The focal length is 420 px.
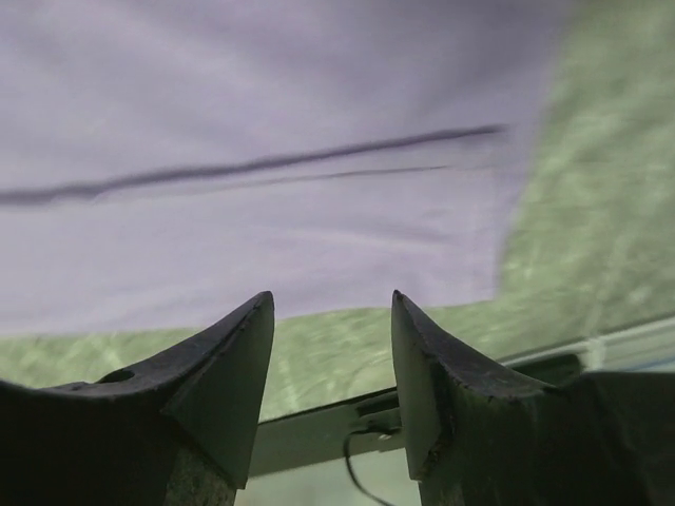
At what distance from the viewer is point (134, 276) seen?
24.7 centimetres

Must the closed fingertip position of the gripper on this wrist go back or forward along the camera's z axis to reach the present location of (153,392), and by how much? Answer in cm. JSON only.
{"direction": "back", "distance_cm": 8.8}

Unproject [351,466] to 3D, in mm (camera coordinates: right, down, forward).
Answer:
(7, 255, 488)

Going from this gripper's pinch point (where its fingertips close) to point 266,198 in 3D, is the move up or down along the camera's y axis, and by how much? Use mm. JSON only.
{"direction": "up", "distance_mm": 45}

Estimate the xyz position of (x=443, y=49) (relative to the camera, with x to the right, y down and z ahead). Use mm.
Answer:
(39, -81, 166)

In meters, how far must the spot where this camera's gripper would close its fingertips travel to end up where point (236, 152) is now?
0.090

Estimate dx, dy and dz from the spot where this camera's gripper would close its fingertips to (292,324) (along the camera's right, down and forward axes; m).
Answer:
(-0.032, 0.033, 0.141)

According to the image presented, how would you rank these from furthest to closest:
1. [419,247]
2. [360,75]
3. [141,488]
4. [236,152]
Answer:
[419,247], [236,152], [360,75], [141,488]

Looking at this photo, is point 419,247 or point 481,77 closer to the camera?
point 481,77

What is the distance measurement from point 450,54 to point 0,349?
0.347 m

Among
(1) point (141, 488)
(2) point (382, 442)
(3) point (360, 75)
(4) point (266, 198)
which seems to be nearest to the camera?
(1) point (141, 488)

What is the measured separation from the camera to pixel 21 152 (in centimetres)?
18.6

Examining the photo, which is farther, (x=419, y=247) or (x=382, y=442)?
(x=382, y=442)

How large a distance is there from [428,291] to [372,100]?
138 mm

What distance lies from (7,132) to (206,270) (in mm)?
113

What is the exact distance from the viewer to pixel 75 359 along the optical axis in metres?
0.306

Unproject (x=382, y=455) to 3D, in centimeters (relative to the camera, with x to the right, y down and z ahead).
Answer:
(4.2, 23.9, 48.1)

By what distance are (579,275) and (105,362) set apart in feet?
1.128

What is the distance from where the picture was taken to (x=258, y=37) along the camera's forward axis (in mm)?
158

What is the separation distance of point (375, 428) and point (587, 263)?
253 mm

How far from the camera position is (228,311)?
0.904 feet

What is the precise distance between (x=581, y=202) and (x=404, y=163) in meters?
0.106

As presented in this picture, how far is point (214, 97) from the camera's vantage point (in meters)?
0.174

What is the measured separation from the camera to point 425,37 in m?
0.162

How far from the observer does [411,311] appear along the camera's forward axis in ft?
0.400

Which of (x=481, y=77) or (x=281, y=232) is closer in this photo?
(x=481, y=77)

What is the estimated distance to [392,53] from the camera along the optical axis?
0.166 meters
